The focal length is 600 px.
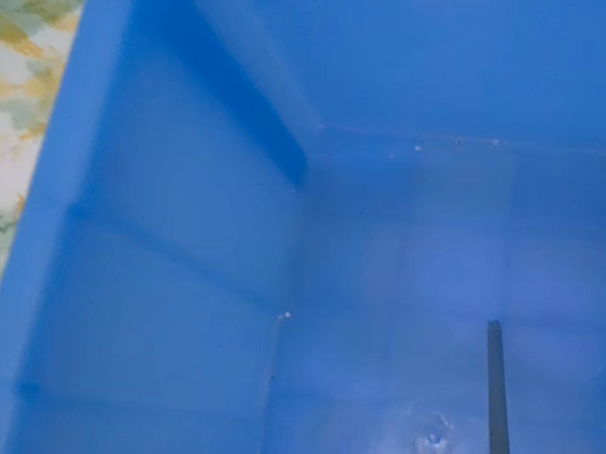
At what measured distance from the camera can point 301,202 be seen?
24.3 centimetres

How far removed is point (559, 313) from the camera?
8.10 inches

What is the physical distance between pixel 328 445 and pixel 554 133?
136 mm

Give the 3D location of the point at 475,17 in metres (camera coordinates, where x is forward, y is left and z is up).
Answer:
(0.165, -0.049, 0.054)

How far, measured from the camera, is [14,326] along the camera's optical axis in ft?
0.436

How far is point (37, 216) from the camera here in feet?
0.457

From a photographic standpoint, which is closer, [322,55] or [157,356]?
[157,356]

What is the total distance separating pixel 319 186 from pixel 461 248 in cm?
6.1

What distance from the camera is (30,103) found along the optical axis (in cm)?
30.0

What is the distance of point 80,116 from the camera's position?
145mm

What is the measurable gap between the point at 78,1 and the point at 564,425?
0.890ft

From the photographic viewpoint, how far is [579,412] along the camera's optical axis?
193 mm

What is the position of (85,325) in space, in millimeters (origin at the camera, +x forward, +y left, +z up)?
(145, 44, -20)

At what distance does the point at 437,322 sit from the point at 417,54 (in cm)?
8.9

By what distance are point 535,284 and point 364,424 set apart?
3.13 inches

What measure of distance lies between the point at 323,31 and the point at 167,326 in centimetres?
9.1

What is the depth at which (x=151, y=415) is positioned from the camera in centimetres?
16.6

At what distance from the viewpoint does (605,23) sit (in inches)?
5.96

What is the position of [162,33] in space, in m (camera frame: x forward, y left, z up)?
(0.161, 0.030, 0.042)
